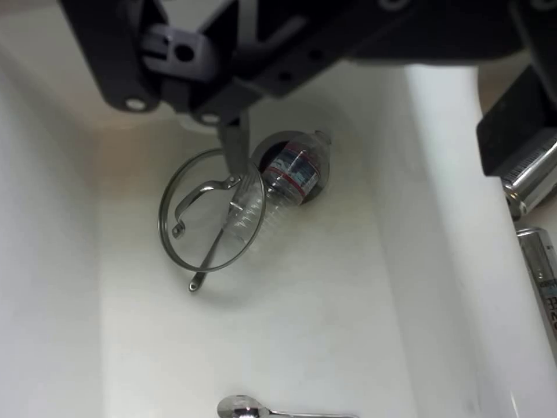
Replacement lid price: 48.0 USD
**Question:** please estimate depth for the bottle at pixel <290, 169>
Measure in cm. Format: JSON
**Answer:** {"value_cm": 31.7}

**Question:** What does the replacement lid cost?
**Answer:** The replacement lid costs 48.0 USD.

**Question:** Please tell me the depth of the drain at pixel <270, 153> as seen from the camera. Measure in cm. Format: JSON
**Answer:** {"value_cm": 32.9}

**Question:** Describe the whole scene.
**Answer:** The view looks down into a white sink, with dark gripper parts across the top. A round glass lid with a metal rim and handle lies beside a clear plastic bottle over the drain, with a metal utensil partly under the lid and a spoon lower down. Shiny metallic cylinders can be seen outside the sink on the right.

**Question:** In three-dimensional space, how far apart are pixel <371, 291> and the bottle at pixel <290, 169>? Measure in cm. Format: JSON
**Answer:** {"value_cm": 10.8}

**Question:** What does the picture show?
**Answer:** A dark robotic gripper is above a white sink containing a glass lid, a clear plastic bottle and metal utensils.

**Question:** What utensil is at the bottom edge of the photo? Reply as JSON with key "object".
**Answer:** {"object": "spoon"}

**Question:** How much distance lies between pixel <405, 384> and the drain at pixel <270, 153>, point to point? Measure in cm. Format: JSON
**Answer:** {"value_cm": 19.2}

